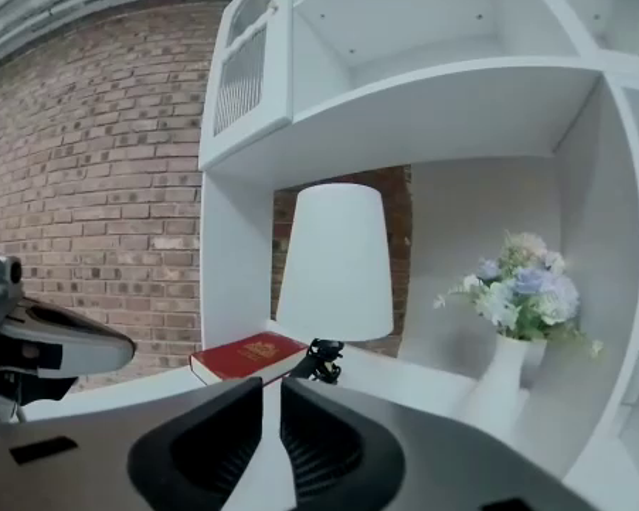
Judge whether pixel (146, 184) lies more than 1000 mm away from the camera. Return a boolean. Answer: False
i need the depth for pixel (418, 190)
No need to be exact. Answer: 912 mm.
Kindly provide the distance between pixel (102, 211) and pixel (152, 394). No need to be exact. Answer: 698 mm.
